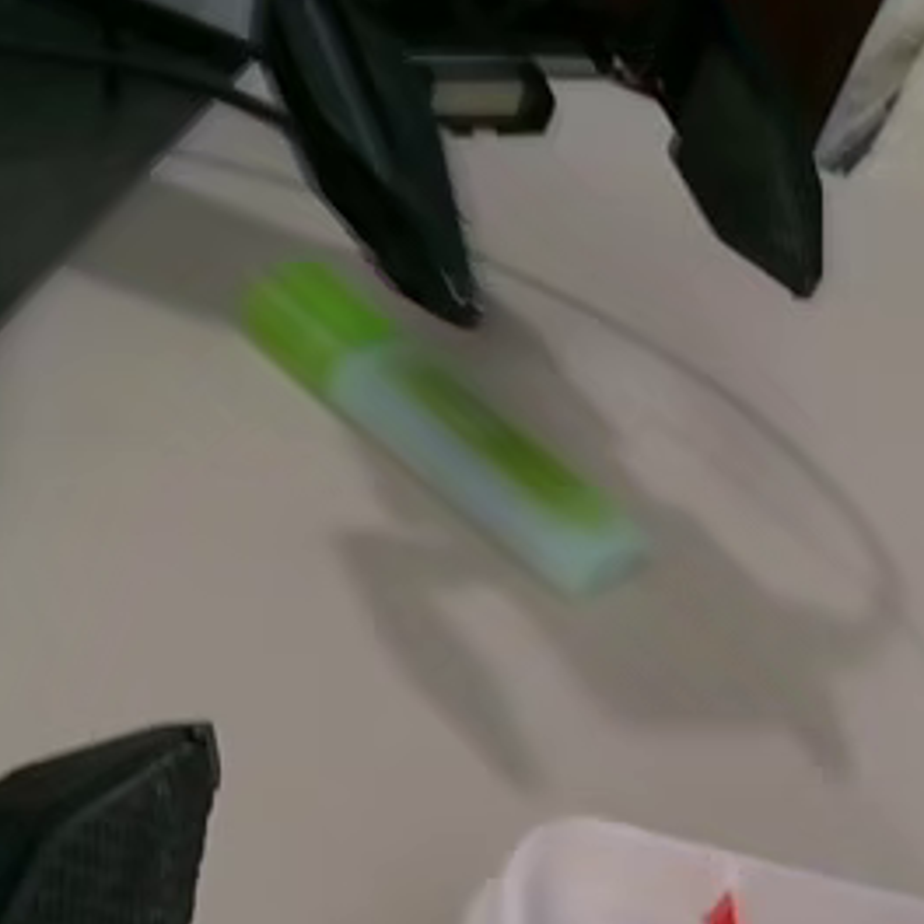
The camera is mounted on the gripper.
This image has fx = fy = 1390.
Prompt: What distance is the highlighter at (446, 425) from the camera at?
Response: ~30.9 centimeters

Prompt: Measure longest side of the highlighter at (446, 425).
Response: ~11.0 centimeters

